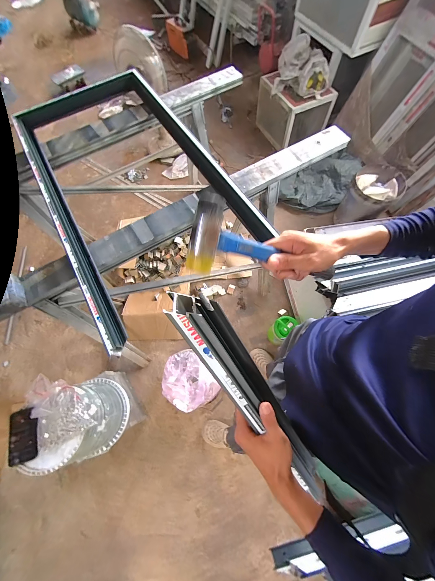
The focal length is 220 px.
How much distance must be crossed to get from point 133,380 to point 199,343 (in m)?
1.286

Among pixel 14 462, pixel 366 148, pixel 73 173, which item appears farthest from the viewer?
pixel 73 173

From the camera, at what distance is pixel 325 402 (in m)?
0.331

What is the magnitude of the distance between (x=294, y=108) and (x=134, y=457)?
2376 mm

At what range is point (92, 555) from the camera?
104.8cm

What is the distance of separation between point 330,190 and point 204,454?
190.7 cm

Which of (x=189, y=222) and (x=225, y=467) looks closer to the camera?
(x=189, y=222)

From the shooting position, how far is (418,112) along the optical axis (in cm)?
130.6

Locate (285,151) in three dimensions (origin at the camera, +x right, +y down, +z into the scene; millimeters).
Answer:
(265, -542, 862)

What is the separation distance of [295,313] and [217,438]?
2.734 ft

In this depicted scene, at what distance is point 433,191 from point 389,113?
60.7 cm

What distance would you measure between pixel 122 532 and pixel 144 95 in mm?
2039

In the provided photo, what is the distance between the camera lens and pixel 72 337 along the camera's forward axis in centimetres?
142.3

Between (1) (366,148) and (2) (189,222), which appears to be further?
(1) (366,148)

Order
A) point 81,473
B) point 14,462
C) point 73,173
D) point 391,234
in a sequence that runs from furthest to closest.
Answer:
point 73,173
point 81,473
point 14,462
point 391,234

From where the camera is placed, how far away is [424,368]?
0.191 metres

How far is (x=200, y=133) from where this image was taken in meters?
1.107

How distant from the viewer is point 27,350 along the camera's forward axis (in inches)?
55.02

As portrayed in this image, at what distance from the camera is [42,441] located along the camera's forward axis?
0.697m

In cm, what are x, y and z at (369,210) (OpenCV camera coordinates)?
(91.5, -48.2, 133.1)

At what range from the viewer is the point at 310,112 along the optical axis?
1.531 m

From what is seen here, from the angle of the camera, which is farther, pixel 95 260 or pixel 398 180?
pixel 398 180

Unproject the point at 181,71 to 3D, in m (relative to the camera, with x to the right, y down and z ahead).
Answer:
(-0.323, -1.956, 1.967)
